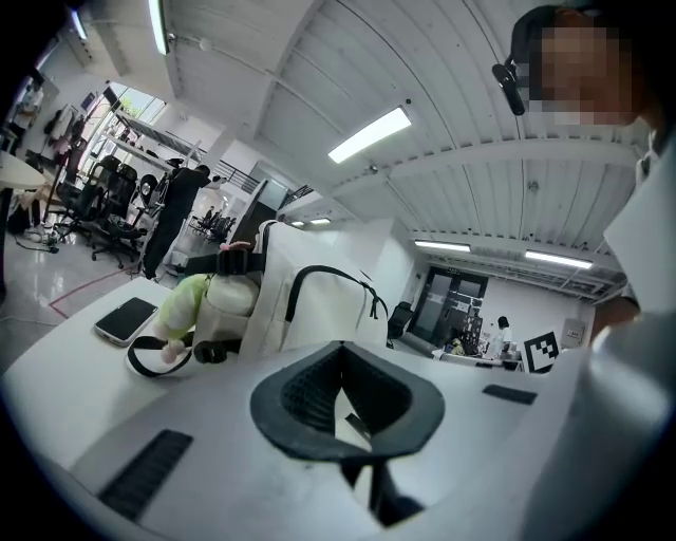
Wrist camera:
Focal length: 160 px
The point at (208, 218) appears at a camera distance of 487 cm.
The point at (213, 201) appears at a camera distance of 503 cm.
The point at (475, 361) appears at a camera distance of 17 cm.
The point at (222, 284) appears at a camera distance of 15 cm.
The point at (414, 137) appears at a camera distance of 149 cm.
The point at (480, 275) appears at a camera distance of 372 cm.
